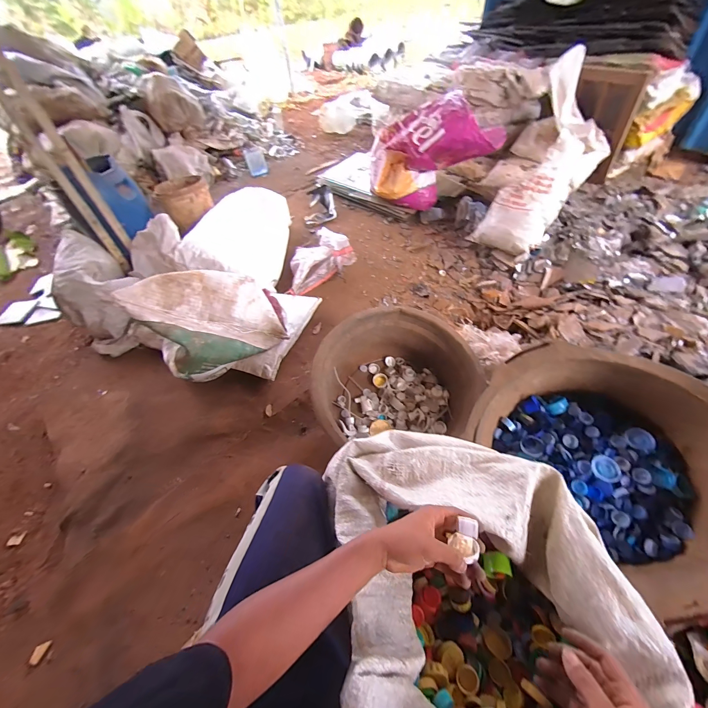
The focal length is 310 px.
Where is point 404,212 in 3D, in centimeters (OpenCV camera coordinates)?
(31.1, -86.9, 193.3)

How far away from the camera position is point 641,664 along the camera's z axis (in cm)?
37.8

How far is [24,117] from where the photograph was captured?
3.660ft

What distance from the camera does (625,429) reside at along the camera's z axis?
0.845 metres

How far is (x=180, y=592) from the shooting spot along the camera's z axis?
89.5 cm

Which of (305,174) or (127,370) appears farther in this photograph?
(305,174)

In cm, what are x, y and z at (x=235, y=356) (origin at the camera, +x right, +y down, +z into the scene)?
(-44.4, 0.8, 117.4)

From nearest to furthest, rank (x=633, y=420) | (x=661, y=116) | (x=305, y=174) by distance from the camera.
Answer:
(x=633, y=420)
(x=661, y=116)
(x=305, y=174)

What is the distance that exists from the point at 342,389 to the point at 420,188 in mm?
1303

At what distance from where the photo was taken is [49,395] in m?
1.468

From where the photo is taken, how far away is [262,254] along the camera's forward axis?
1.684 metres

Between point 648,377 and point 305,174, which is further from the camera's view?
point 305,174

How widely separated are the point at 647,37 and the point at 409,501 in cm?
234.1

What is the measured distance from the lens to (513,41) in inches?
72.23

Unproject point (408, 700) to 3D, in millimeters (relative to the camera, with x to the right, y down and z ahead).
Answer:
(61, 387, 352)

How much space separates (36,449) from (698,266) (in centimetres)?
286.1

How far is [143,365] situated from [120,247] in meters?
0.567

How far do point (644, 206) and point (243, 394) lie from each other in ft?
7.237

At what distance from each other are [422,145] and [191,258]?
121.4 cm

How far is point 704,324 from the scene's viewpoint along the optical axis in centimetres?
107.6

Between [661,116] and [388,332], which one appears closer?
[388,332]

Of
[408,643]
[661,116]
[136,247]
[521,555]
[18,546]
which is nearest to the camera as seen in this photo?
[408,643]

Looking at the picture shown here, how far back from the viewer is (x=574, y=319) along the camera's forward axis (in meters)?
1.151
